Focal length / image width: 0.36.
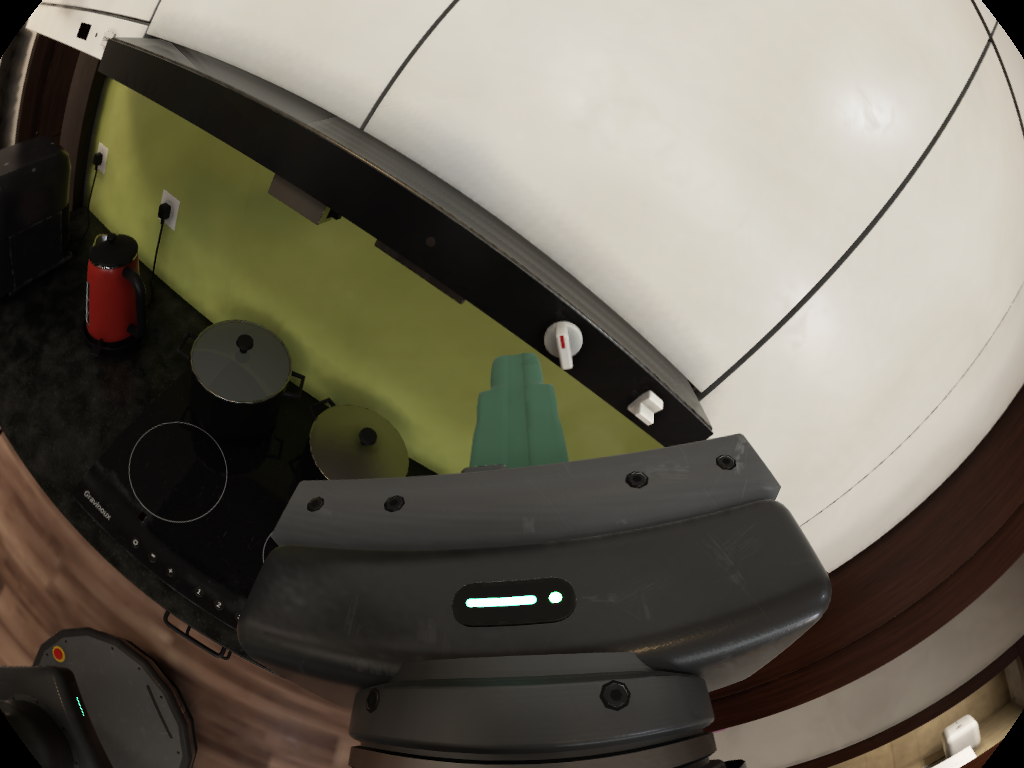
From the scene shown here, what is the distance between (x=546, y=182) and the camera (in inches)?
8.64

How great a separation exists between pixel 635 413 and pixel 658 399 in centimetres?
2.0

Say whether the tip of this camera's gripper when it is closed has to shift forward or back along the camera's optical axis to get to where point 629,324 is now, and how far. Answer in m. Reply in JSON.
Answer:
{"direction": "forward", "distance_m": 0.109}

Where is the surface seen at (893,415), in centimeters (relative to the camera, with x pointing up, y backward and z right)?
(-4.2, -29.2, 50.4)

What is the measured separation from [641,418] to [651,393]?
0.061 feet

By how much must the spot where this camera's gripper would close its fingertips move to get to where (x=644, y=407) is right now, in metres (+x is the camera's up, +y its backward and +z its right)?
(-0.021, -0.078, 0.089)

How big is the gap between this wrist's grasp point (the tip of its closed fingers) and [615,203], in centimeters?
14.9

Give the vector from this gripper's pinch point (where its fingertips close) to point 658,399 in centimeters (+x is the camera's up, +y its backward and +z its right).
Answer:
(-1.5, -7.8, 10.0)

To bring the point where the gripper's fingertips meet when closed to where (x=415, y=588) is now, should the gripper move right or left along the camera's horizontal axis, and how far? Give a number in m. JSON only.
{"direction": "left", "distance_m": 0.018}

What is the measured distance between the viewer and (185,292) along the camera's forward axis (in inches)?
25.74

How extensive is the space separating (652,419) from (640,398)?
0.67 inches

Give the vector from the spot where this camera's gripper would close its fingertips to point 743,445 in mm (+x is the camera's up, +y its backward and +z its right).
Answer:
(-18, 93, 50)

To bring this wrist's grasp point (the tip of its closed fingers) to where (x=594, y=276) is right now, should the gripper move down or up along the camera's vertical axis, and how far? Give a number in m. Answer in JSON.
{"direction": "up", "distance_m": 0.074}

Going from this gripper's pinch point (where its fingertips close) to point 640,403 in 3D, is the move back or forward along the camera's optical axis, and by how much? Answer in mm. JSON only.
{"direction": "forward", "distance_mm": 78}

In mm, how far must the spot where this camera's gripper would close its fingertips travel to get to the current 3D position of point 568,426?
636

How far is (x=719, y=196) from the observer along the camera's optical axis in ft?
0.683

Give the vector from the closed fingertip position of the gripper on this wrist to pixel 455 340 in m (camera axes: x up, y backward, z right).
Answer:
(0.078, -0.522, -0.110)

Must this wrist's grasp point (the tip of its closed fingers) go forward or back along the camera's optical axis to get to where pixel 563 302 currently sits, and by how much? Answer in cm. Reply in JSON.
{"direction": "forward", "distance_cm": 5.0}

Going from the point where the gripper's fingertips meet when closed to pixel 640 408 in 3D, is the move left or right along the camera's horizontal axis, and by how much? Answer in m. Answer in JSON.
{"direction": "right", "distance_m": 0.085}

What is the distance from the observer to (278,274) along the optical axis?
2.051 ft
